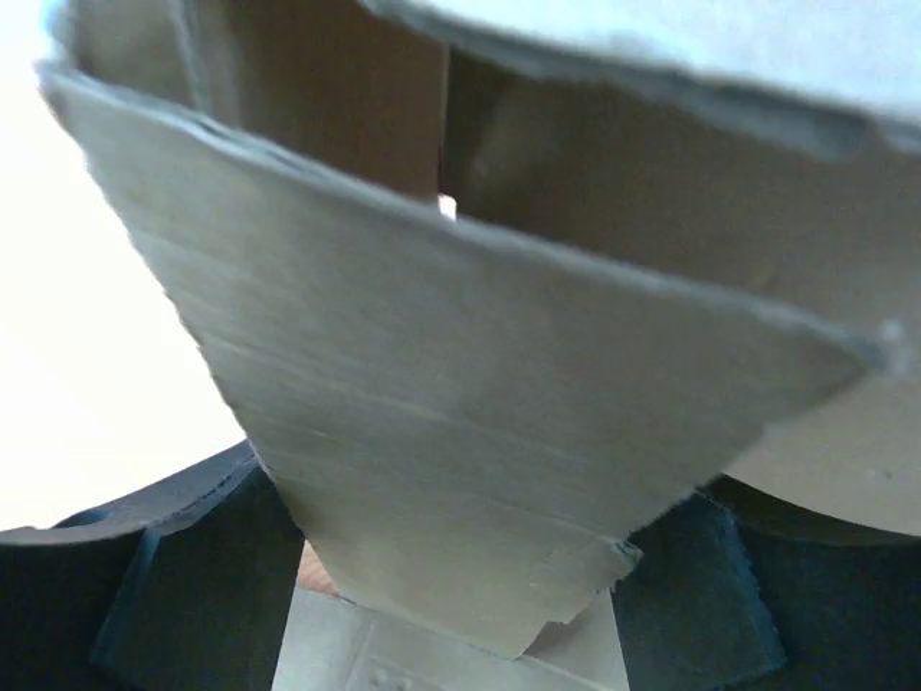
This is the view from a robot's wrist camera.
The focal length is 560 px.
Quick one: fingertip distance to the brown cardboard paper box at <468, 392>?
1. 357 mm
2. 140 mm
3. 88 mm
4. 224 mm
3. 88 mm

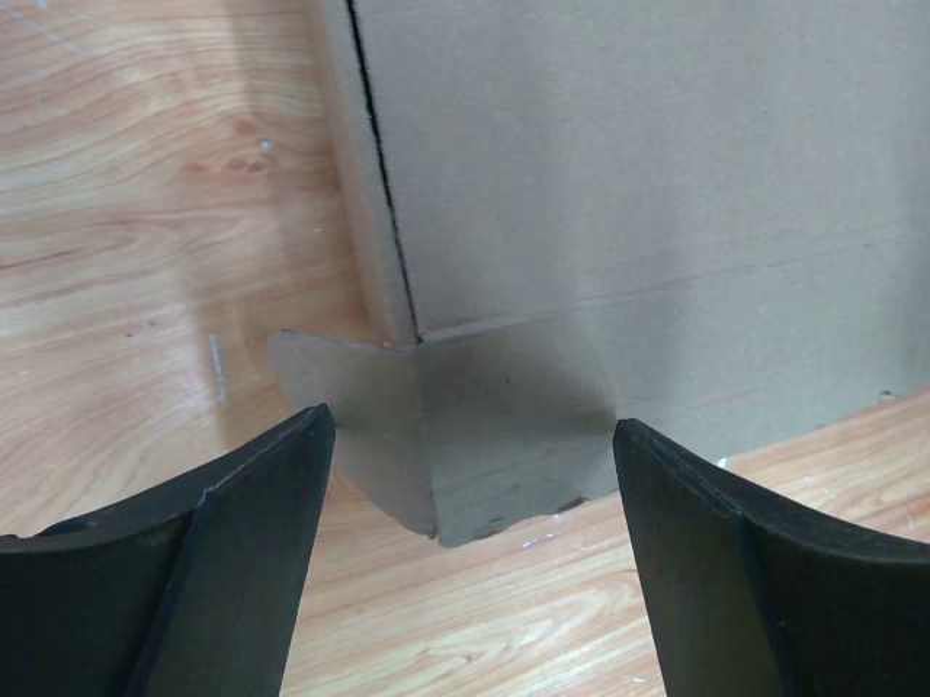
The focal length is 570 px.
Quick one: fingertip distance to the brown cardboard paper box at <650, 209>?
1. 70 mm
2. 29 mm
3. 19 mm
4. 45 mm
1. 70 mm

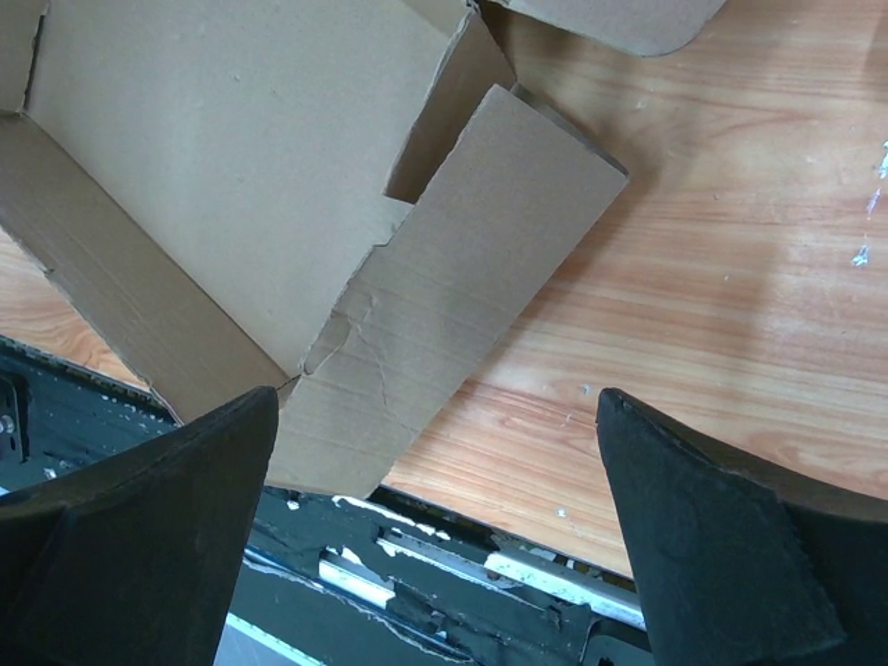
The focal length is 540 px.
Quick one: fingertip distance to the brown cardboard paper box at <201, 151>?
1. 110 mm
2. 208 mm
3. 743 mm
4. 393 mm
2. 208 mm

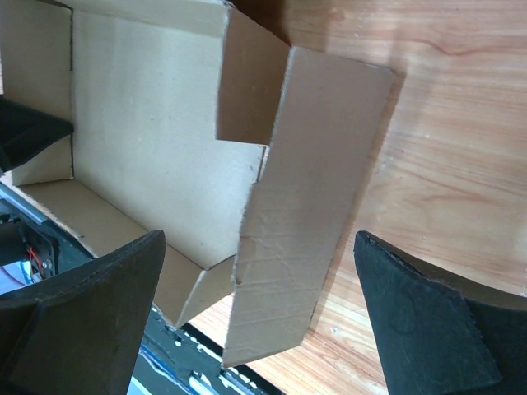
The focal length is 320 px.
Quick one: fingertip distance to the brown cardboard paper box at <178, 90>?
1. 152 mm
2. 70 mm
1. 152 mm

